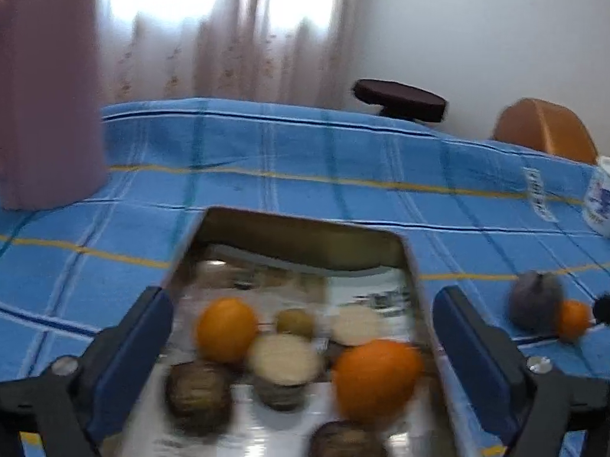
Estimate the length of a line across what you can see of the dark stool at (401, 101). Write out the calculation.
True span ~ 58.2 cm
Opposite edges: (351, 90), (446, 111)
Span in the image = sqrt((446 - 351)**2 + (111 - 90)**2) = 97 px
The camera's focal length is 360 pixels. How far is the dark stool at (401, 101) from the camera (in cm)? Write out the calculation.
Distance = focal length * true span / span in the image = 360 * 58.2 / 97 = 216.0 cm
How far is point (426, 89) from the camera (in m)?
2.408
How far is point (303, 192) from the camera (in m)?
0.382
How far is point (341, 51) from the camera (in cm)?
232.8
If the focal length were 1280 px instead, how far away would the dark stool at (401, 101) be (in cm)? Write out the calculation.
Distance = focal length * true span / span in the image = 1280 * 58.2 / 97 = 768.0 cm
